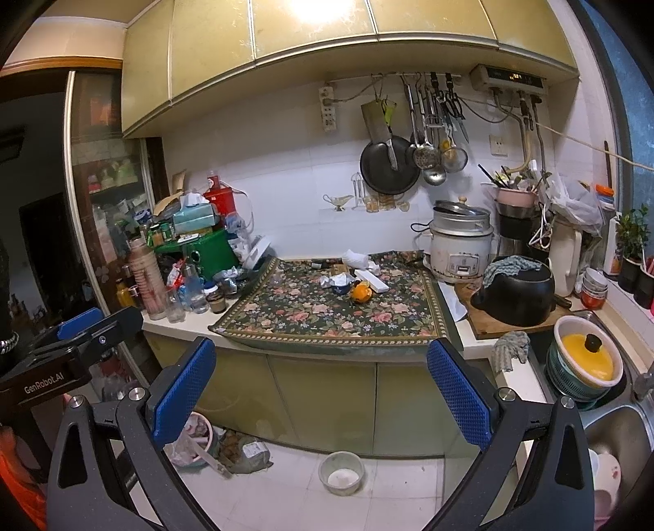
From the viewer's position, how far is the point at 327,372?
69.8 cm

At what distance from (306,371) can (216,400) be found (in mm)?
573

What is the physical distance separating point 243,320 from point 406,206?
776 mm

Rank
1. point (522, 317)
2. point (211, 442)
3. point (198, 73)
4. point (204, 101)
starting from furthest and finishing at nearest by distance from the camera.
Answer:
point (211, 442) → point (204, 101) → point (198, 73) → point (522, 317)

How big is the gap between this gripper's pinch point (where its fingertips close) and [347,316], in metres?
0.638

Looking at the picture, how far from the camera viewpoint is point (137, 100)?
2.373 feet

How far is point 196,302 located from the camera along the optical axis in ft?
2.874

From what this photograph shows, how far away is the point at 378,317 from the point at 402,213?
497mm

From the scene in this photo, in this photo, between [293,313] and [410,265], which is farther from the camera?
[410,265]

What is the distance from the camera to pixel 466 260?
29.42 inches

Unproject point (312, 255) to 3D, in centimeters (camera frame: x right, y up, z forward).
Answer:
(-3.6, 6.6, 117.9)

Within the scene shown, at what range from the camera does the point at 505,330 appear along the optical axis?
1.692 ft

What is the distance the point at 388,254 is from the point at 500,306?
0.583 m

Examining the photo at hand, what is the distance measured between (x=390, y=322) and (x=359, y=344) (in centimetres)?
12.6

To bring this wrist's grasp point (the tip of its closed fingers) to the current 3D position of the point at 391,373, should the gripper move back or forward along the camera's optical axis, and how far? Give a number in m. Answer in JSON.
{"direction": "forward", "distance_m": 0.512}

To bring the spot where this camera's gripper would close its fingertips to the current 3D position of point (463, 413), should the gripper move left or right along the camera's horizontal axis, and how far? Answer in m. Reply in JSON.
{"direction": "right", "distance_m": 0.055}

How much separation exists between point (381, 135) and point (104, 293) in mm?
1397

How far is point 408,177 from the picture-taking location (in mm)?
885

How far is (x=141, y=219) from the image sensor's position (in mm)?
1003

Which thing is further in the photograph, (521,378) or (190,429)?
(190,429)

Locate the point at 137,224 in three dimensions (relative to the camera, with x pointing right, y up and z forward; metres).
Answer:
(-0.966, 0.239, 1.063)

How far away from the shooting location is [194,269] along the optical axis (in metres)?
0.845

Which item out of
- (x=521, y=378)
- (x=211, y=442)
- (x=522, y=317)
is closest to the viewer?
(x=521, y=378)

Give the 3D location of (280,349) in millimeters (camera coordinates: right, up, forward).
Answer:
(-111, -224, 676)

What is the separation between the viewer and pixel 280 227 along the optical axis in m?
1.159

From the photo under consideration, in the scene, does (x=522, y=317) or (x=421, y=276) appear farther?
(x=421, y=276)

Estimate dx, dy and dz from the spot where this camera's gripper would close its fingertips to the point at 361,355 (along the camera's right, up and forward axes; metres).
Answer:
(0.105, -0.182, 0.486)
